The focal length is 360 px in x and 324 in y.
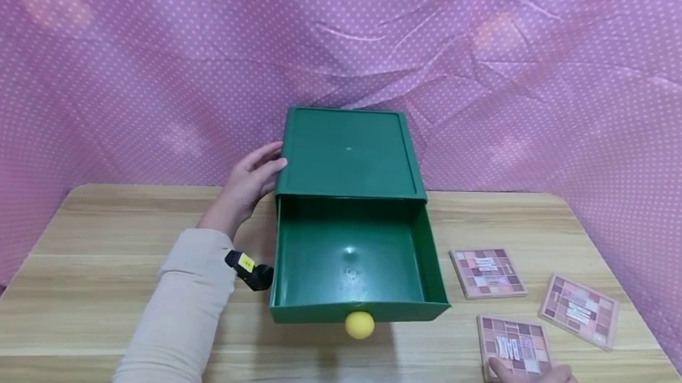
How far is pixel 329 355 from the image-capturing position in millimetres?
508

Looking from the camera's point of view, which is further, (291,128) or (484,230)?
(484,230)

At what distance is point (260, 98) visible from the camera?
1.942ft

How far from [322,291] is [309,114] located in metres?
0.317

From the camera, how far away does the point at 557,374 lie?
449mm

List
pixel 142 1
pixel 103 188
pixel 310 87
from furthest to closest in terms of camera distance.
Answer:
pixel 103 188 > pixel 310 87 > pixel 142 1

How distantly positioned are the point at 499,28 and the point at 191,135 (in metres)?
0.525

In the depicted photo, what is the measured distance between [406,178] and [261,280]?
0.739ft

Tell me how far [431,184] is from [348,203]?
0.308 meters

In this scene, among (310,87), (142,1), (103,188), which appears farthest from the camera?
(103,188)

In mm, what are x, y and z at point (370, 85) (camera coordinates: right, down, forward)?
(45, -181, 562)

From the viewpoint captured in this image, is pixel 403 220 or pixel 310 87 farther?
pixel 310 87

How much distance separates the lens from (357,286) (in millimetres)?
430

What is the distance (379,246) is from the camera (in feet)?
1.531

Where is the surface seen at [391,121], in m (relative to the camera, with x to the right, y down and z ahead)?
(0.080, -0.122, 0.577)

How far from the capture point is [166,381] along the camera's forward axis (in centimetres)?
27.0

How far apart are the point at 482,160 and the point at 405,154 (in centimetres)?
28.6

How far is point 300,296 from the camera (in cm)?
41.6

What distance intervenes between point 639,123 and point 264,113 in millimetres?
606

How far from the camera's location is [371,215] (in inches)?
19.54

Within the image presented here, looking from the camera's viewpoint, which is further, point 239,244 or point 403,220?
point 239,244

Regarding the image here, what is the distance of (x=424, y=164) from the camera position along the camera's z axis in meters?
0.716

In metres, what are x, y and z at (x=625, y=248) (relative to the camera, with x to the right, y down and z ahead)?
(0.513, 0.114, 0.655)
